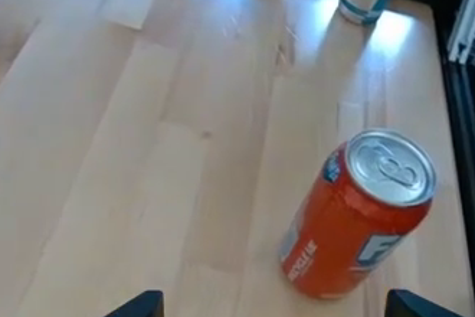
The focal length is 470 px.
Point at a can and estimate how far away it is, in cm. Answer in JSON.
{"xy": [364, 206], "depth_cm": 25.3}
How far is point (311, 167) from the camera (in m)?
0.41
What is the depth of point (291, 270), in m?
0.33
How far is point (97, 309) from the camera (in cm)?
31.3
